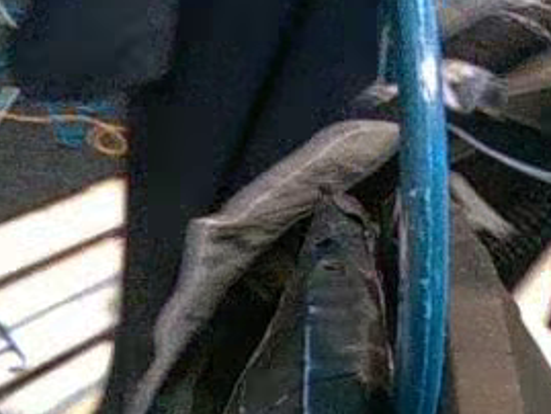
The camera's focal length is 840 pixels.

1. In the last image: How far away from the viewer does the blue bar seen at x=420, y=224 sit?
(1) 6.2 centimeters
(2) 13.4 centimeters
1
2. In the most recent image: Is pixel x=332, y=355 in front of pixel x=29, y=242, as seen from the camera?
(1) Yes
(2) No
1
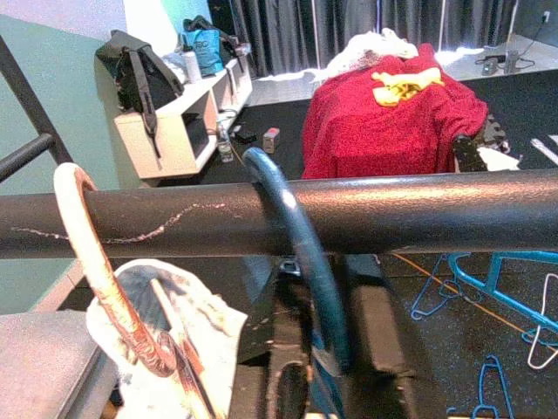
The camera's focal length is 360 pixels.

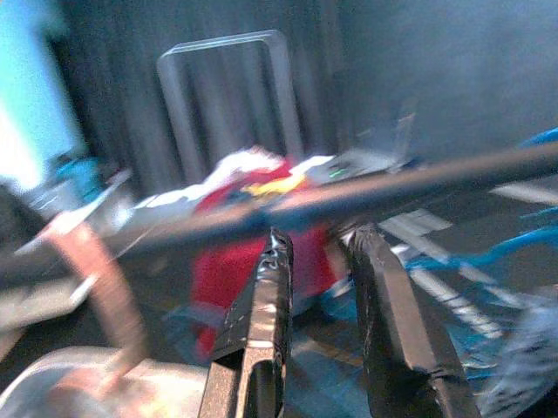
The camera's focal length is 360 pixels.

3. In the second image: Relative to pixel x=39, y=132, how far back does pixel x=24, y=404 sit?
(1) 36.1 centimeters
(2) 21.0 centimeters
2
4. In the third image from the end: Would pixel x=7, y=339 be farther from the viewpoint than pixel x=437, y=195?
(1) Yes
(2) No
1
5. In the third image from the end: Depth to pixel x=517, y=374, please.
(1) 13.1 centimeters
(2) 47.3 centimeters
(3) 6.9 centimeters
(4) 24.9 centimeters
3
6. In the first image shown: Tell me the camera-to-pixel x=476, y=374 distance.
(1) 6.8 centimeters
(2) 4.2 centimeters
1
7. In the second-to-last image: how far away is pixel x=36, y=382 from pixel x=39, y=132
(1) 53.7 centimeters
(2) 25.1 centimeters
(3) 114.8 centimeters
1
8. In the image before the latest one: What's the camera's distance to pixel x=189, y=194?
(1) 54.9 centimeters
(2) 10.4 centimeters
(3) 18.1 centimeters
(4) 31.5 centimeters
2
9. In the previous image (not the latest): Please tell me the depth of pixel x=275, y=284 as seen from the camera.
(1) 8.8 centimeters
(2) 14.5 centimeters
1
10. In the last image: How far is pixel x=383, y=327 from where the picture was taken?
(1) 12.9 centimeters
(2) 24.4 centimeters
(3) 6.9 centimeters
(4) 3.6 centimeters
3
